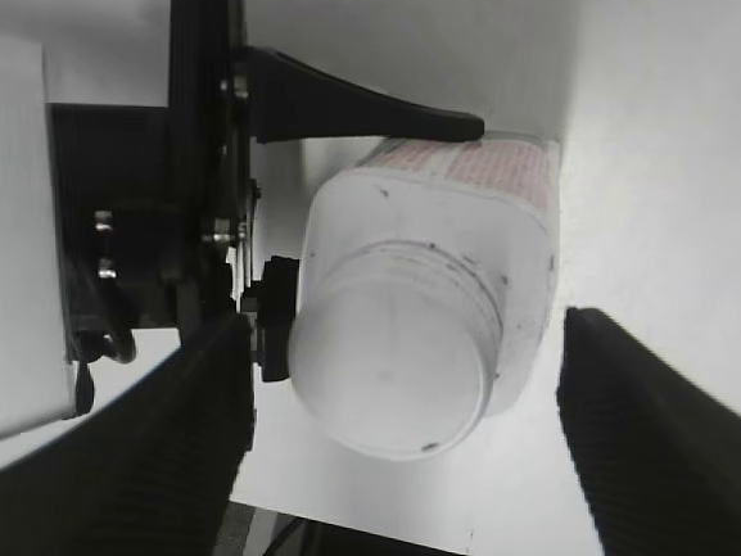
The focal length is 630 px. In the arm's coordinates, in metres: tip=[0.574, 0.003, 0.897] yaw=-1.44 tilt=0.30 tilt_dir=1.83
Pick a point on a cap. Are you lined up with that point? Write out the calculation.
Cap: pixel (392, 370)
Spot straight below the gripper: (407, 356)
Gap right in the picture ≈ 0.001 m
Gap up in the picture ≈ 0.008 m (as if seen from straight overhead; perspective puts the point's pixel below the landing spot)
Picture right, in the arm's axes = (cos(yaw), sin(yaw)) = (cos(-1.44), sin(-1.44)) = (0.130, -0.991)
Picture up, in the arm's axes = (-sin(yaw), cos(yaw)) = (0.991, 0.130)
Move = gap right * picture right + gap up * picture up = 0.001 * (0.130, -0.991) + 0.008 * (0.991, 0.130) = (0.008, 0.000) m
Goal = tip + move = (0.574, 0.003) + (0.008, 0.000) = (0.582, 0.003) m
Length of the move = sqrt(0.008^2 + 0.000^2) = 0.008 m
Lined up (within 0.02 m)? 0.008 < 0.02, so yes
